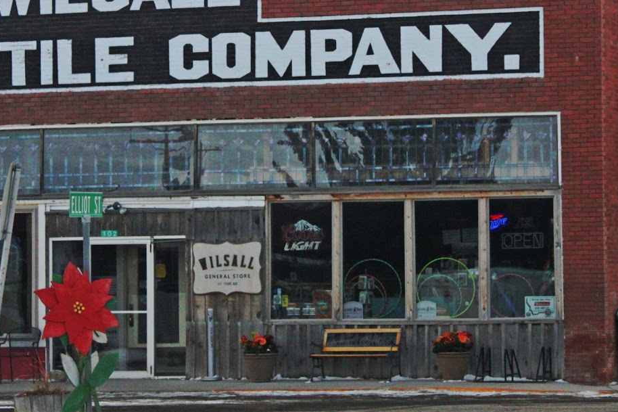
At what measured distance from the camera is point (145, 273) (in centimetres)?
2657

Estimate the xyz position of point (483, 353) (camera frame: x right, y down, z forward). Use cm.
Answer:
(266, 224, 2545)

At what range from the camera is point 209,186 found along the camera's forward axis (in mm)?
26252

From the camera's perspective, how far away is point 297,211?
26042 millimetres

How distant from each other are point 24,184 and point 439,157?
22.2 ft

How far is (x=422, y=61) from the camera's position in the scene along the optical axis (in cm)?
2558

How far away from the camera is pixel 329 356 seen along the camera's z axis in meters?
25.6

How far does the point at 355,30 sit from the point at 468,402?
270 inches

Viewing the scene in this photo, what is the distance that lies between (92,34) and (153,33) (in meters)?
1.02

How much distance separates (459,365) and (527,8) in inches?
218

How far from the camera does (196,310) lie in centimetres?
2638

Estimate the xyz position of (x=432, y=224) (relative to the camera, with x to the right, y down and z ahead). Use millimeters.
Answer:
(1899, 280, 25655)

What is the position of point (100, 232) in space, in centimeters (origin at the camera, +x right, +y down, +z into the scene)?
(-333, 42, 2653)

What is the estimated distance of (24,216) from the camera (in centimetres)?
2694

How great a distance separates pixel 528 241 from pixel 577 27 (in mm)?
3326

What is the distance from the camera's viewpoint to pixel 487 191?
25412 mm

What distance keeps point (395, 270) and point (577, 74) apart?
13.4ft

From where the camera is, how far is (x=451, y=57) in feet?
83.8
